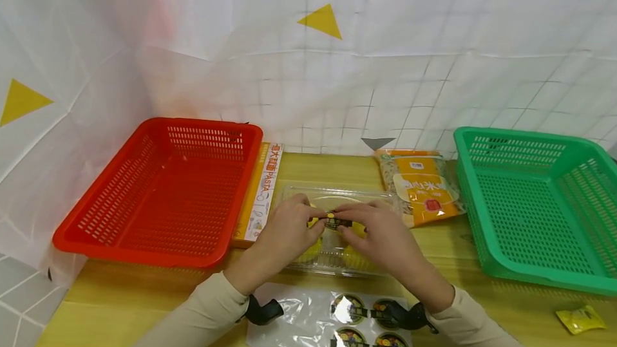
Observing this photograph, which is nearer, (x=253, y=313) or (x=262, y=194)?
(x=253, y=313)

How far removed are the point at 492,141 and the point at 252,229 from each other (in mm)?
543

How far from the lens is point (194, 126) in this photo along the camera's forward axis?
652mm

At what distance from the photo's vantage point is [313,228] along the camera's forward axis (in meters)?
0.45

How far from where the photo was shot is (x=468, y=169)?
0.57m

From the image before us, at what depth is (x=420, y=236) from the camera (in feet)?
1.96

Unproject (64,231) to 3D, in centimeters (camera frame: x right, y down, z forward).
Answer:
(-37.3, 9.8, 44.0)

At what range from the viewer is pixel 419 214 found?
602mm

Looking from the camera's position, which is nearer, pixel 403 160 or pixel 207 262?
pixel 207 262

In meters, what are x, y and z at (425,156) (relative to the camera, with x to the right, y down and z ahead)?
(0.263, -0.043, 0.714)

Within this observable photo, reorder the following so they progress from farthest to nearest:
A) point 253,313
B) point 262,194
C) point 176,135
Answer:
point 176,135
point 262,194
point 253,313

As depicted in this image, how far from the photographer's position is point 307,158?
0.74 meters

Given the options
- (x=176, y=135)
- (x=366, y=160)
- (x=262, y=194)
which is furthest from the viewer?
(x=366, y=160)

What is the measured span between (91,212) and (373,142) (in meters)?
0.58

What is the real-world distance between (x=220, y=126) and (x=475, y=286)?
0.58m

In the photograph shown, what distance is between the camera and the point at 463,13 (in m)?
0.48

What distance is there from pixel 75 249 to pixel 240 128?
14.77 inches

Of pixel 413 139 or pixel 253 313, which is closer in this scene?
pixel 253 313

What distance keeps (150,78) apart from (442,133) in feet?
2.04

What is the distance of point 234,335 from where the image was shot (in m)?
0.45

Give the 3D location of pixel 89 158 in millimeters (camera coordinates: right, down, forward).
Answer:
(-361, -26, 474)

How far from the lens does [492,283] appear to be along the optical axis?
53.4cm

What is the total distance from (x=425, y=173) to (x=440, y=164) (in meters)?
0.06
